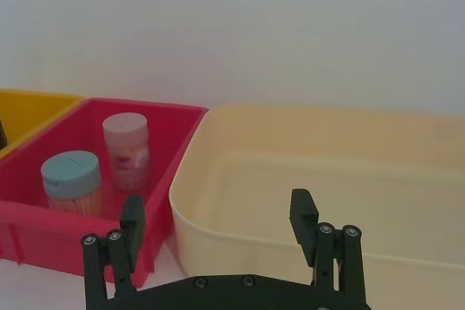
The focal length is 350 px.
how wide the pink-lidded jar at pixel (x=125, y=131) is?
Answer:
~44 millimeters
Estimate the distance that separates the pink-lidded jar at pixel (x=125, y=131) and the yellow bin at pixel (x=26, y=111).
Answer:
~246 millimeters
Quick question, how long is the pink-lidded jar at pixel (x=125, y=131)?
Answer:
~90 millimeters
depth from camera for the pink-lidded jar at pixel (x=125, y=131)
Answer:
~380 millimeters
The yellow bin at pixel (x=26, y=111) — depth?
Answer:
~537 millimeters
